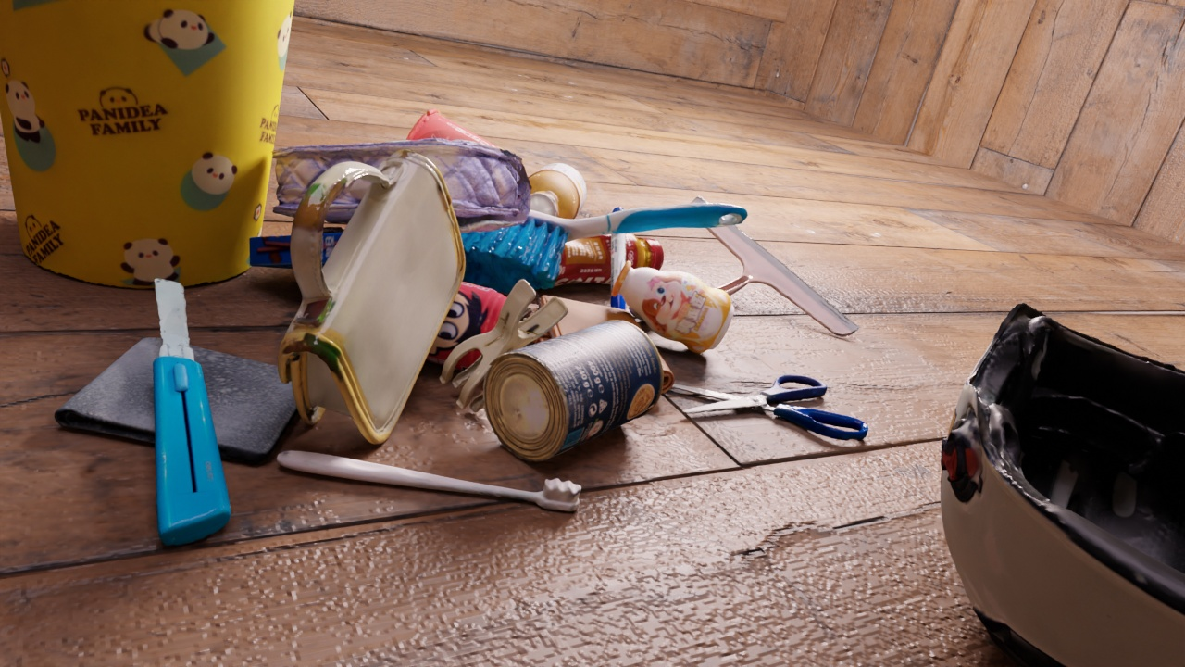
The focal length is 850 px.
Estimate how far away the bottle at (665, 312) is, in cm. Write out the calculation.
Endpoints: (617, 277), (727, 330)
Actual size ≈ 11.1 cm
Size in pixels = sqrt((727 - 617)^2 + (330 - 277)^2) = 122 px
Depth = focal length * actual size / size in pixels = 850 * 11.1 / 122 = 77.3 cm
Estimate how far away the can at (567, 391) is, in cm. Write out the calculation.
Endpoints: (490, 424), (655, 346)
Actual size ≈ 12.6 cm
Size in pixels = sqrt((655 - 490)^2 + (424 - 346)^2) = 183 px
Depth = focal length * actual size / size in pixels = 850 * 12.6 / 183 = 58.5 cm
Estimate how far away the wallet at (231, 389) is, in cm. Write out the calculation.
Endpoints: (88, 383), (290, 423)
Actual size ≈ 12.8 cm
Size in pixels = sqrt((290 - 88)^2 + (423 - 383)^2) = 206 px
Depth = focal length * actual size / size in pixels = 850 * 12.8 / 206 = 52.8 cm
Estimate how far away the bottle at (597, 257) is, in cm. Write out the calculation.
Endpoints: (560, 261), (664, 257)
Actual size ≈ 10.8 cm
Size in pixels = sqrt((664 - 560)^2 + (261 - 257)^2) = 104 px
Depth = focal length * actual size / size in pixels = 850 * 10.8 / 104 = 88.3 cm
